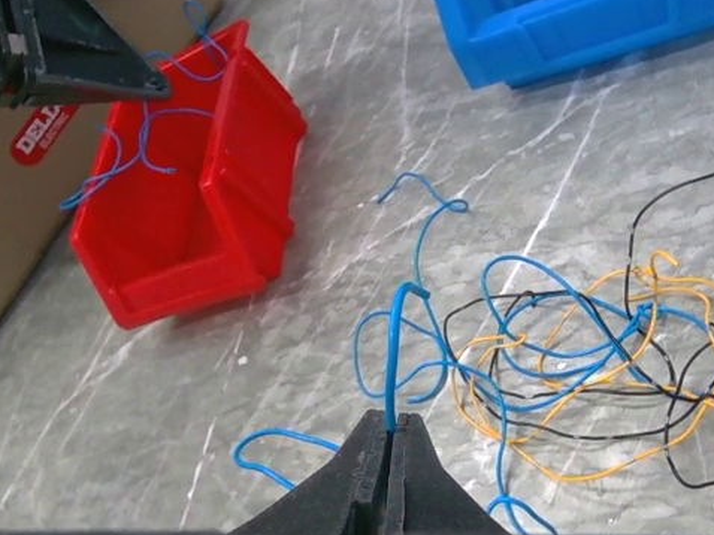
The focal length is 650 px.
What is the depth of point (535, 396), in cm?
29.9
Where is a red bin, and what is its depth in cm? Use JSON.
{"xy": [179, 235], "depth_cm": 48.2}
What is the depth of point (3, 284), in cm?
55.4
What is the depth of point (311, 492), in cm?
9.5
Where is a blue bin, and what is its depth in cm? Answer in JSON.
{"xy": [526, 35], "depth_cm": 33.4}
